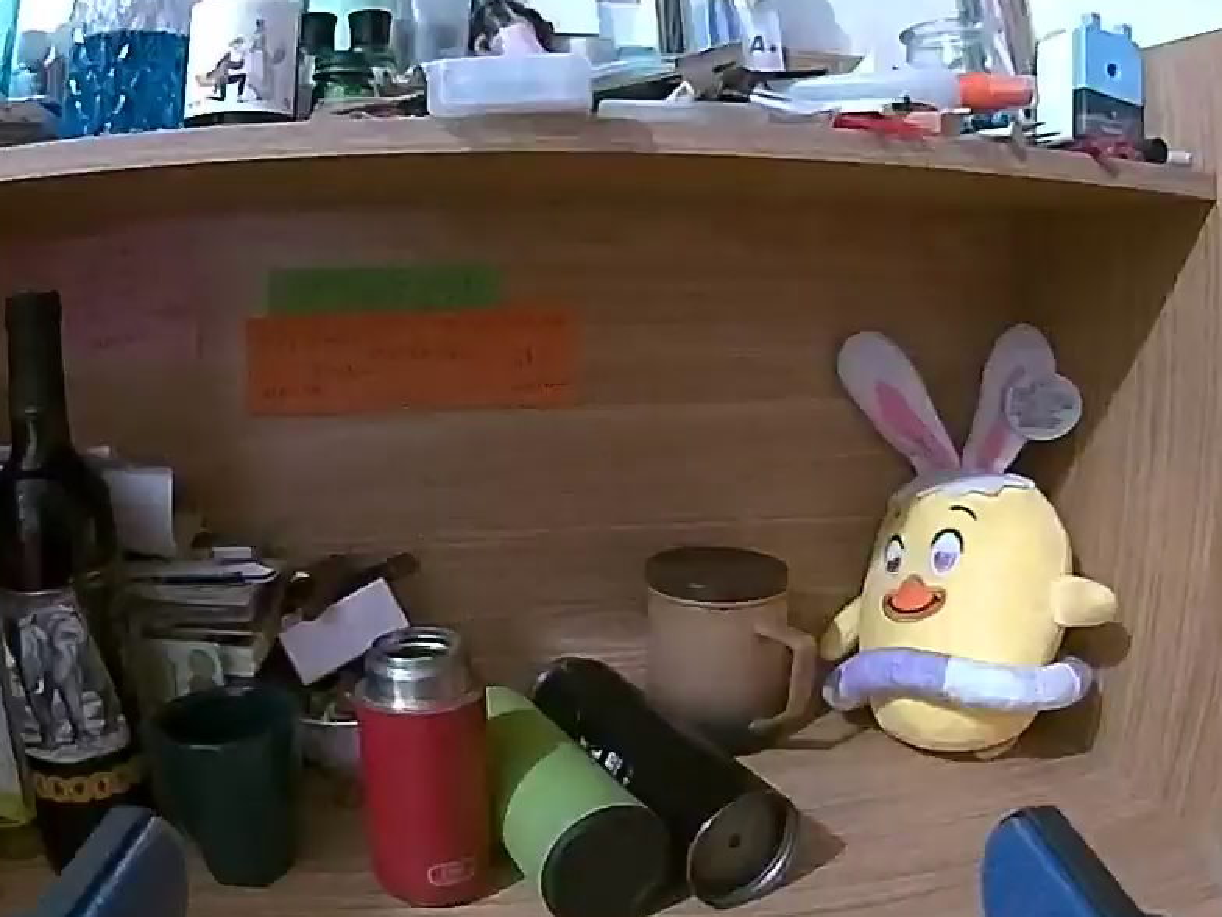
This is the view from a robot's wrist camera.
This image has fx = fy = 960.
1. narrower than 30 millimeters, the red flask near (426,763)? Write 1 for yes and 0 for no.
0
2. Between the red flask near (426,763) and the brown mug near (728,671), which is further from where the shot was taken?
Comparing how far the brown mug near (728,671) and the red flask near (426,763) are from the camera, the farther is the brown mug.
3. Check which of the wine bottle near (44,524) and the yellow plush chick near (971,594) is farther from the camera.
Depth comparison of the wine bottle near (44,524) and the yellow plush chick near (971,594): the farther is the yellow plush chick.
